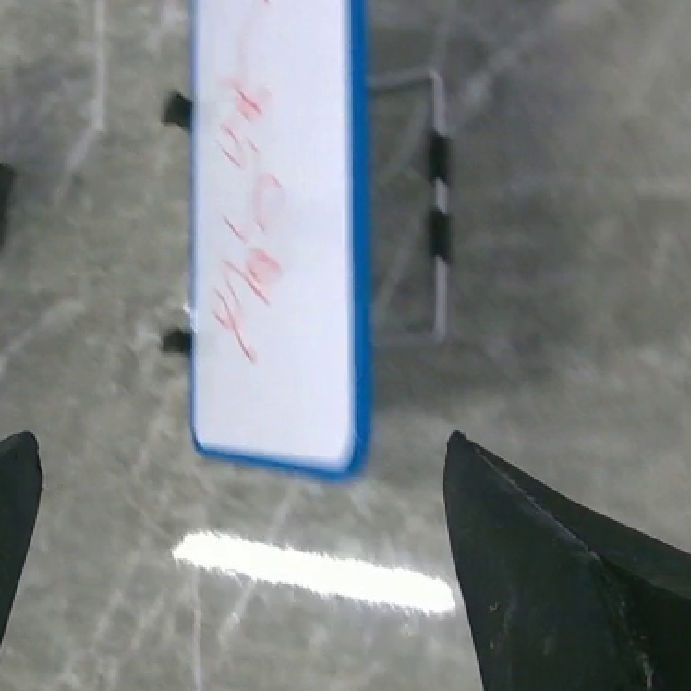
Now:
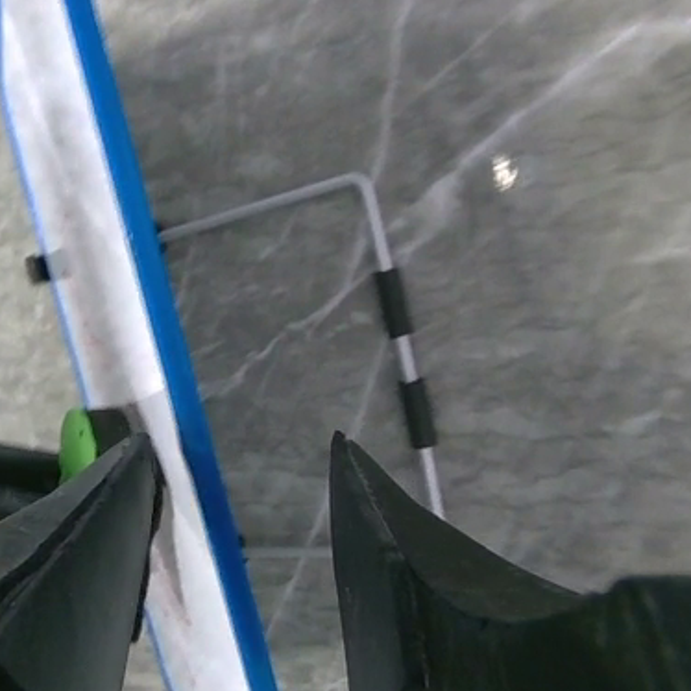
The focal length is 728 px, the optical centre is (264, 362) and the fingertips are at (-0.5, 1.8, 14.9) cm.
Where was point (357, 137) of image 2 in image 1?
[420, 53]
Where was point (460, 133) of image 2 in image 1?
[491, 47]
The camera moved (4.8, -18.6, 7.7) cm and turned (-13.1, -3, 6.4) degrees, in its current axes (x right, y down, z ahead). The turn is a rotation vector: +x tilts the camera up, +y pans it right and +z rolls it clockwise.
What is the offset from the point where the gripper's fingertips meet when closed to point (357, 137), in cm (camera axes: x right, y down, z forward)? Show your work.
Same point in image 1: (420, 53)
Lens distortion: small
Without the rotation = (420, 53) rotated by (13.1, 3, -6.4) degrees = (434, -196)
Parallax in y = -196 - 137 = -333 px
Pixels from centre = -196 - 362 = -558 px
Depth = (focal length * move down - pixels from centre * move ahead) / parallax = (728 * (-18.6) - (-558) * 7.7) / (-333) = (-13540.8 - (-4296.6)) / (-333) = -9244.2 / (-333) = 27.8 cm
Right of the camera = (x - centre x) * depth / focal length = (357 - 264) * 27.8 / 728 = 3.6 cm
Down from the camera = (y - centre y) * depth / focal length = (137 - 362) * 27.8 / 728 = -8.6 cm
From the fingertips = (right, down, depth) - fingertips = (3.6, -8.6, 27.8) - (-0.5, 1.8, 14.9) = (4.1, -10.4, 12.9) cm
Is that point where the fingertips would close? no
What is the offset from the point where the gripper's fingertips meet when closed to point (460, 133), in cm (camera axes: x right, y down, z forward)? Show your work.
Same point in image 1: (491, 47)
Lens distortion: small
Without the rotation = (491, 47) rotated by (13.1, 3, -6.4) degrees = (518, -217)
Parallax in y = -217 - 133 = -350 px
Pixels from centre = -217 - 362 = -579 px
Depth = (focal length * move down - pixels from centre * move ahead) / parallax = (728 * (-18.6) - (-579) * 7.7) / (-350) = (-13540.8 - (-4458.3)) / (-350) = -9082.5 / (-350) = 25.9 cm
Right of the camera = (x - centre x) * depth / focal length = (460 - 264) * 25.9 / 728 = 7.0 cm
Down from the camera = (y - centre y) * depth / focal length = (133 - 362) * 25.9 / 728 = -8.1 cm
From the fingertips = (right, down, depth) - fingertips = (7.0, -8.1, 25.9) - (-0.5, 1.8, 14.9) = (7.5, -9.9, 11.0) cm
Is that point where the fingertips would close? no
